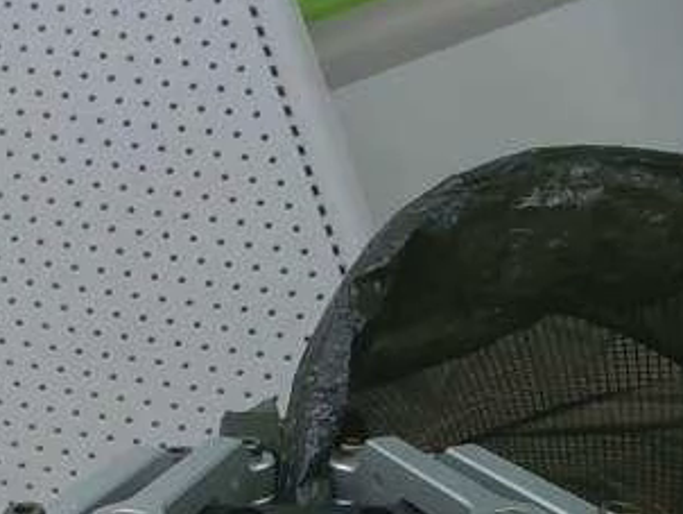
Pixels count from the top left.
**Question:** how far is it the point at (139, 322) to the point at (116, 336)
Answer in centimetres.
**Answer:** approximately 1.8 centimetres

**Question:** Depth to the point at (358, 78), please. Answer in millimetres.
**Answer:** approximately 1084 millimetres

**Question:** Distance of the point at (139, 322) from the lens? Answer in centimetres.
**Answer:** approximately 59.1 centimetres

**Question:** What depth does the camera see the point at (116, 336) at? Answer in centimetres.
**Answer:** approximately 59.3 centimetres

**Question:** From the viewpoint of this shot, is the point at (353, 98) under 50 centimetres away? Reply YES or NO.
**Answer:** NO

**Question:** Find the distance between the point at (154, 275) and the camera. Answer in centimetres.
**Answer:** approximately 58.8 centimetres

